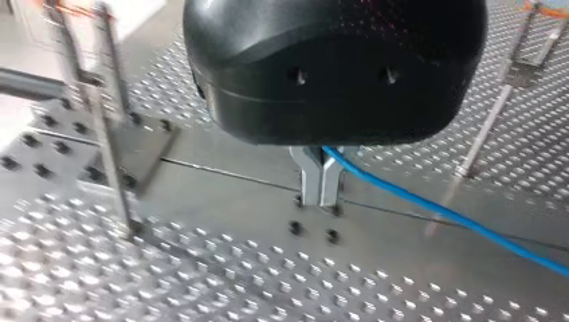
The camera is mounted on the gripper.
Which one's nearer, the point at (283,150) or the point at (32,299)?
the point at (32,299)
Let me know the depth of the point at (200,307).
27.0 cm
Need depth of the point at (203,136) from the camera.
39.9 cm
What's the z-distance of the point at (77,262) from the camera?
28.2 cm
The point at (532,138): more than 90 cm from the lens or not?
nope
